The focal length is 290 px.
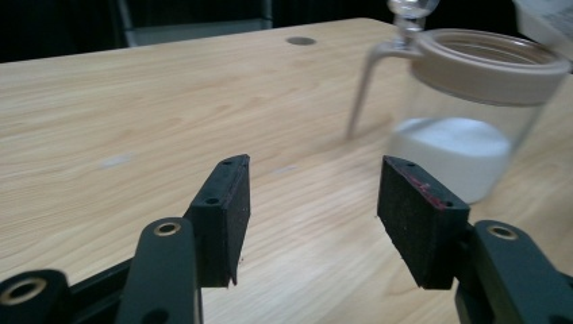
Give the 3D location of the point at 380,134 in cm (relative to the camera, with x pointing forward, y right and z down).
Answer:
(26.4, 8.4, -2.6)

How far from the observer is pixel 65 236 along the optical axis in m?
0.164

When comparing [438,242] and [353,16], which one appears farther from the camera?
[353,16]

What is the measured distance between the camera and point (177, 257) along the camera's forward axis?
5.8cm

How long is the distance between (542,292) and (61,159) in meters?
0.271

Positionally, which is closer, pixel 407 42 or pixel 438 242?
pixel 438 242

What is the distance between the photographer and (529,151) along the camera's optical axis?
25.2 cm

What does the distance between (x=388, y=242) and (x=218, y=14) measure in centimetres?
168.3

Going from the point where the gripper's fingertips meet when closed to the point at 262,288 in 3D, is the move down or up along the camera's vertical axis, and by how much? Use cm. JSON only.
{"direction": "down", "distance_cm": 5.5}

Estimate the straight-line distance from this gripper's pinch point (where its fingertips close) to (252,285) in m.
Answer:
0.069

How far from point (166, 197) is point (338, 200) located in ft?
0.371

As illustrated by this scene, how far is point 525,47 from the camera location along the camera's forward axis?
17.9 cm

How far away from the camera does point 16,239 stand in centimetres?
16.2

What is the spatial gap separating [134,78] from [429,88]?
312 mm

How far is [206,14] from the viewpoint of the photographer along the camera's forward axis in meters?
1.540

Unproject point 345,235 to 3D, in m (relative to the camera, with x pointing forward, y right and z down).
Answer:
(0.173, 0.034, 0.043)

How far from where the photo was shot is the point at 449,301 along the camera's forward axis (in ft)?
0.471

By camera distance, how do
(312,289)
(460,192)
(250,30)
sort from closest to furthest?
(312,289) < (460,192) < (250,30)

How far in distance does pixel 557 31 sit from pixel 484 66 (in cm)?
5.4

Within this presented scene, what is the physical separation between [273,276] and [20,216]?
6.14 inches

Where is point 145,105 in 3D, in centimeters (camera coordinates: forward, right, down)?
(28.8, -13.9, -5.6)

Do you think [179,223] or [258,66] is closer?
[179,223]

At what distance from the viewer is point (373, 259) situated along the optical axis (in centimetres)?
16.1

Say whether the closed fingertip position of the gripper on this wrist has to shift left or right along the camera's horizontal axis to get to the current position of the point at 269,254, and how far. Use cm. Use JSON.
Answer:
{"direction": "left", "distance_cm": 1.9}

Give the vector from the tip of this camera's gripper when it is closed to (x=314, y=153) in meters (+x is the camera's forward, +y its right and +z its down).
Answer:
(0.124, 0.013, -0.015)

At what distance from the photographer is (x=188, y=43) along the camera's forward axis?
17.57 inches

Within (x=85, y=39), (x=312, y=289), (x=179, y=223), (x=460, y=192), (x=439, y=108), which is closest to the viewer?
(x=179, y=223)
